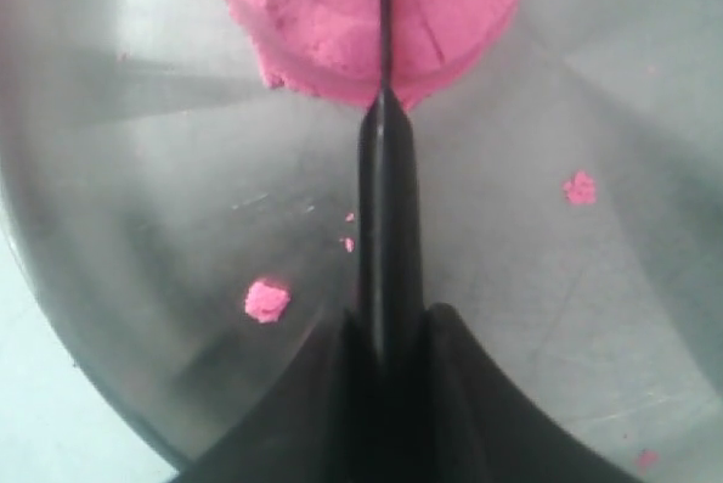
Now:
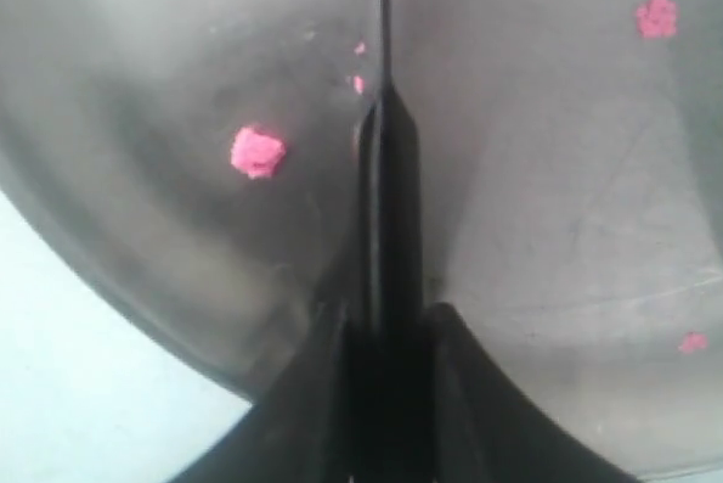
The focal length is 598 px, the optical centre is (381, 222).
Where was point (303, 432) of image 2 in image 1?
on the gripper
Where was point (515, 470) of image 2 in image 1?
on the gripper
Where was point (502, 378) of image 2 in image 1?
on the gripper
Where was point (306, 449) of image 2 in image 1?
on the gripper
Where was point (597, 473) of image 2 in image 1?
on the gripper
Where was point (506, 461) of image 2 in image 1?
on the gripper
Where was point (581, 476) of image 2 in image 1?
on the gripper
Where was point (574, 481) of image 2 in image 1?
on the gripper
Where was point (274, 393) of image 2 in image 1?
on the gripper
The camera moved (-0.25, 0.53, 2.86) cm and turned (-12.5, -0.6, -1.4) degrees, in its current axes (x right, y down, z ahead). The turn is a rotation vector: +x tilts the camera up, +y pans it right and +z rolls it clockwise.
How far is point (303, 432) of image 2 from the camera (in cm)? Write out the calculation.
In image 1: it moves with the camera, so can't triangulate
Depth ~ 8.0 cm
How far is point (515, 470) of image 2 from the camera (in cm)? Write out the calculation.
In image 1: it moves with the camera, so can't triangulate
Depth ~ 7.2 cm
